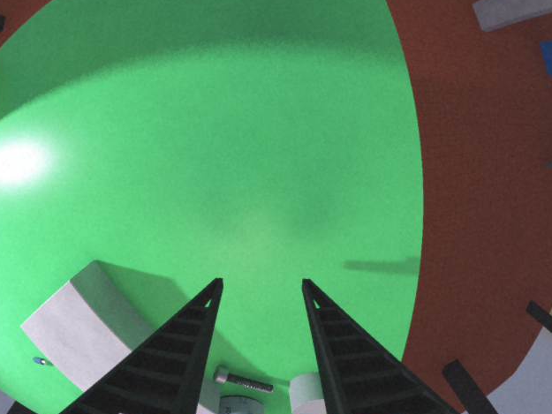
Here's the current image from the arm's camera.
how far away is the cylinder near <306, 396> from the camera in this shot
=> roughly 14.2 cm
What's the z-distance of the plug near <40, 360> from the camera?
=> roughly 14.6 cm
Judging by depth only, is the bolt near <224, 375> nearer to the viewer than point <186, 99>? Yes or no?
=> no
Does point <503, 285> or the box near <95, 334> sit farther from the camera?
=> point <503, 285>
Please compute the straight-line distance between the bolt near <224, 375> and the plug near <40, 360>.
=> roughly 27.1 cm
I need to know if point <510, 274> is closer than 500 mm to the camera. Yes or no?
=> no
